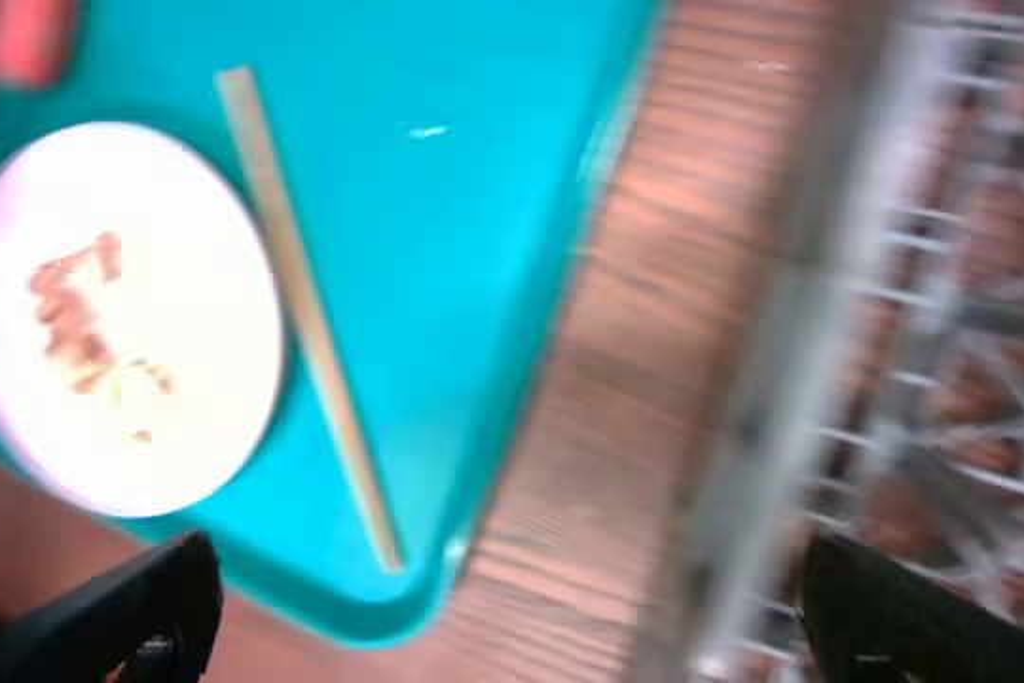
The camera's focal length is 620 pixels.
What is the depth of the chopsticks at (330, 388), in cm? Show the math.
Physical size ≈ 24.4 cm
Edge pixels: (231, 68), (388, 574)
Size in the image = √((388 − 231)² + (574 − 68)²) = 530 px
Distance from the camera = focal length × physical size ÷ size in the image = 620 × 24.4 ÷ 530 = 28.5 cm
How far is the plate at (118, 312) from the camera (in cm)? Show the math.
Physical size ≈ 19.0 cm
Edge pixels: (57, 131), (182, 507)
Size in the image = √((182 − 57)² + (507 − 131)²) = 396 px
Distance from the camera = focal length × physical size ÷ size in the image = 620 × 19.0 ÷ 396 = 29.7 cm
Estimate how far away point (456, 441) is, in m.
0.27
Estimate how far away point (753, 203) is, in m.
0.23
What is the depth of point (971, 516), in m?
0.22
